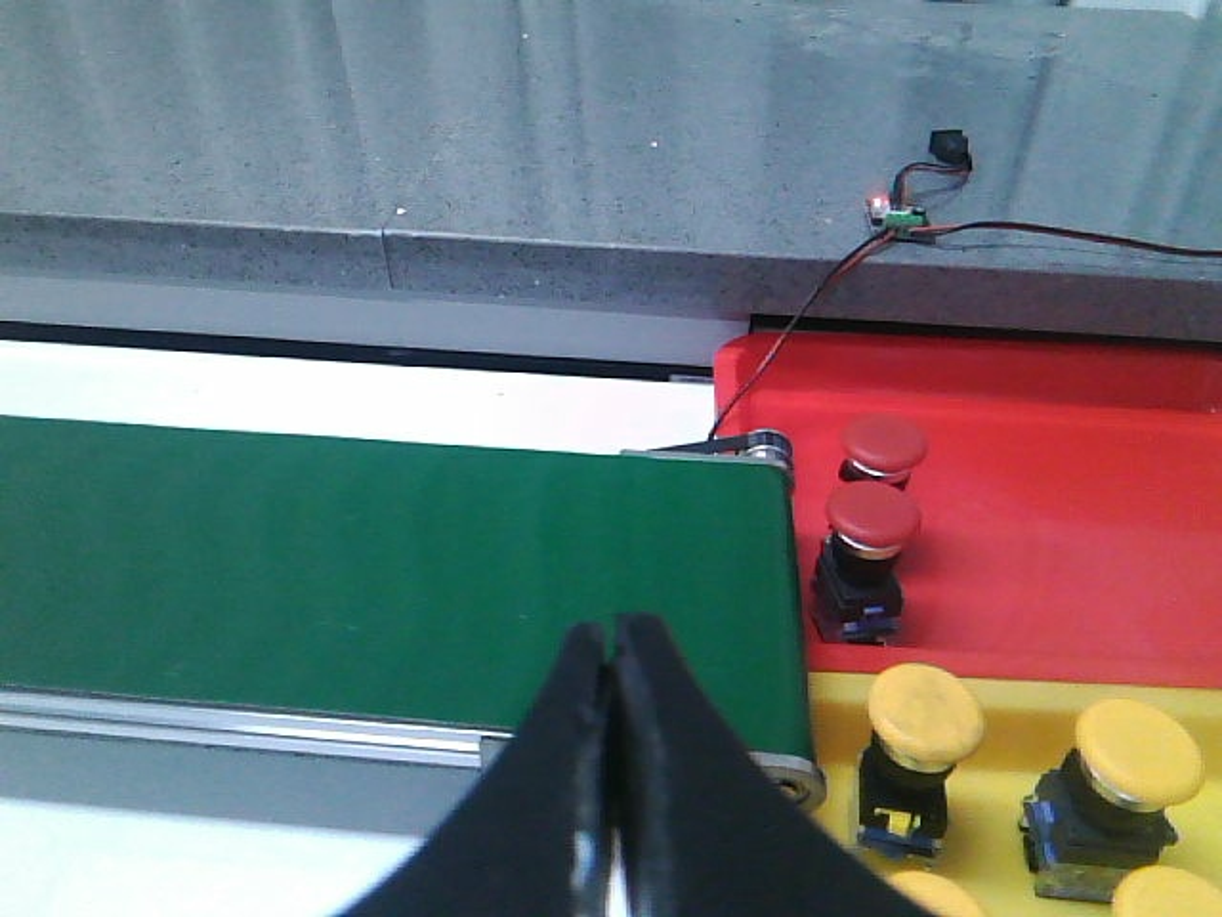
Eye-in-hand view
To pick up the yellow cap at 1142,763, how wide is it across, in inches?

1.4 inches.

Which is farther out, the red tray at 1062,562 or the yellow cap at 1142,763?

The red tray.

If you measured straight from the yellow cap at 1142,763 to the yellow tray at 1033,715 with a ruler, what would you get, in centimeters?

7.2 centimeters.

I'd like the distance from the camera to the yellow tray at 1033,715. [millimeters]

371 millimeters.

